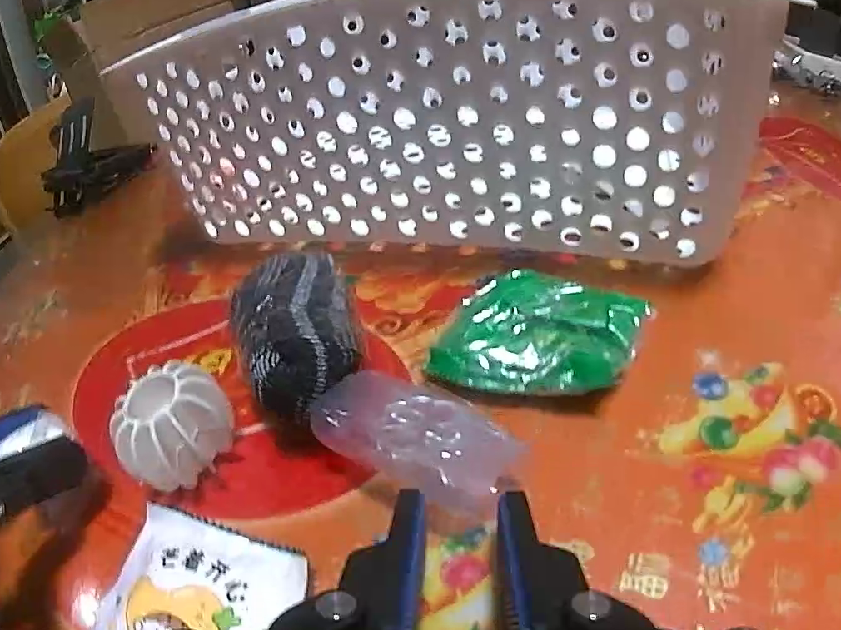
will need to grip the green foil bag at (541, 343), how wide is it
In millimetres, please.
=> 64mm wide.
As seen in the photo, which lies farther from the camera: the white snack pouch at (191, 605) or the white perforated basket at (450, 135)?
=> The white perforated basket, it's more distant.
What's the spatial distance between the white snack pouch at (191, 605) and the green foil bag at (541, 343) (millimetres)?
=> About 135mm, straight-line.
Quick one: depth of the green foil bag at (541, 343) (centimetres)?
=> Around 16.6cm.
